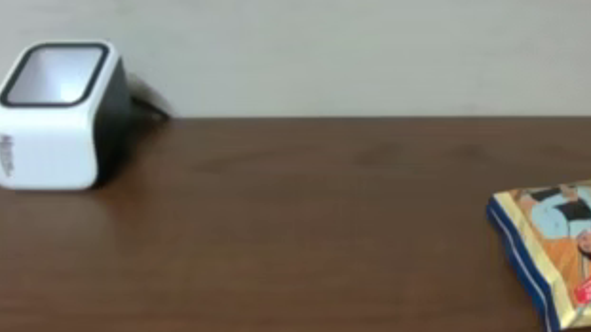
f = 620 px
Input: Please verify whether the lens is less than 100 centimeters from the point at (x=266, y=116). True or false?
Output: true
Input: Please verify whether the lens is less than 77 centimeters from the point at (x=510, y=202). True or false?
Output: true
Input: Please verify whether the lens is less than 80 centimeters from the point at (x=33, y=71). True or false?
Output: true
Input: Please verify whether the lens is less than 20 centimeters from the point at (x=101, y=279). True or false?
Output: false
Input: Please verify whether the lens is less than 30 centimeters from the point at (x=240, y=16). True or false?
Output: false
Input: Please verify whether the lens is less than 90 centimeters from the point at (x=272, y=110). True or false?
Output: true
